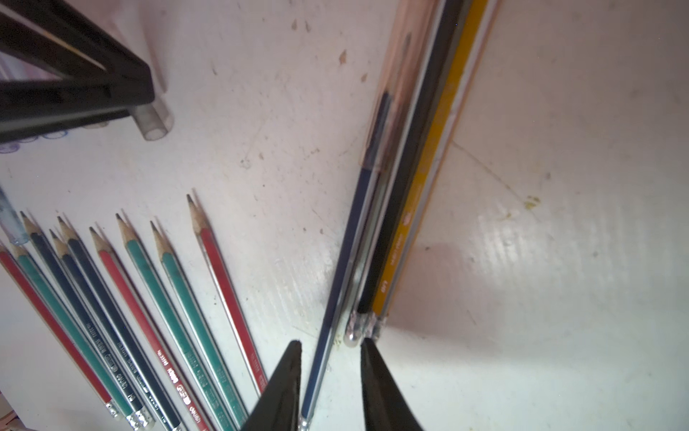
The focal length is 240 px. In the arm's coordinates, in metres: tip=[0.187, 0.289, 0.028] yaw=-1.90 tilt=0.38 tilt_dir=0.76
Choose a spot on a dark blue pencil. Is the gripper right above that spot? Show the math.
Dark blue pencil: pixel (339, 280)
Spot straight below the gripper: (346, 326)
Offset right in the image ≈ -0.003 m
Offset up in the image ≈ 0.020 m
Image right, in the arm's axes = (cos(yaw), sin(yaw)) = (cos(-1.90), sin(-1.90)) = (-0.323, -0.946)
Image up, in the arm's axes = (-sin(yaw), cos(yaw)) = (0.946, -0.323)
Move = offset right × image right + offset up × image up = -0.003 × (-0.323, -0.946) + 0.020 × (0.946, -0.323) = (0.020, -0.004) m
Target = tip + move = (0.187, 0.289) + (0.020, -0.004) = (0.207, 0.285) m
Distance to move = √(0.020² + (-0.004)²) = 0.02040 m
Lined up (within 0.02 m)? 0.02040 ≥ 0.02, so no
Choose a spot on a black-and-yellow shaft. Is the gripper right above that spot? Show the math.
Black-and-yellow shaft: pixel (406, 223)
Spot straight below the gripper: (346, 326)
Offset right in the image ≈ 0.023 m
Offset up in the image ≈ 0.047 m
Image right, in the arm's axes = (cos(yaw), sin(yaw)) = (cos(-1.90), sin(-1.90)) = (-0.323, -0.946)
Image up, in the arm's axes = (-sin(yaw), cos(yaw)) = (0.946, -0.323)
Move = offset right × image right + offset up × image up = 0.023 × (-0.323, -0.946) + 0.047 × (0.946, -0.323) = (0.037, -0.037) m
Target = tip + move = (0.187, 0.289) + (0.037, -0.037) = (0.224, 0.252) m
Distance to move = √(0.037² + (-0.037)²) = 0.052 m
Lined up (within 0.02 m)? 0.052 ≥ 0.02, so no
